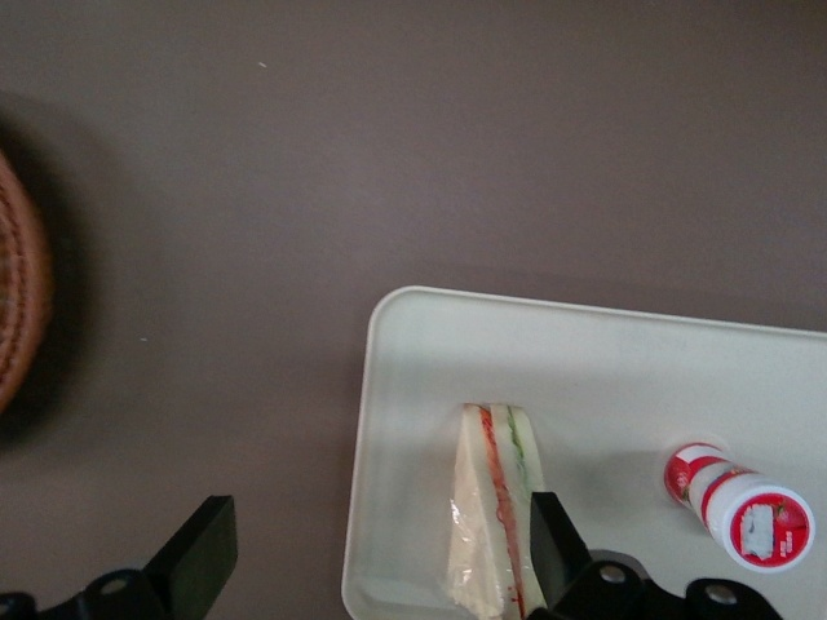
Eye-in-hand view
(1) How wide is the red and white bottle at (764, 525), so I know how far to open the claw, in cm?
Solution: Probably around 4.7cm.
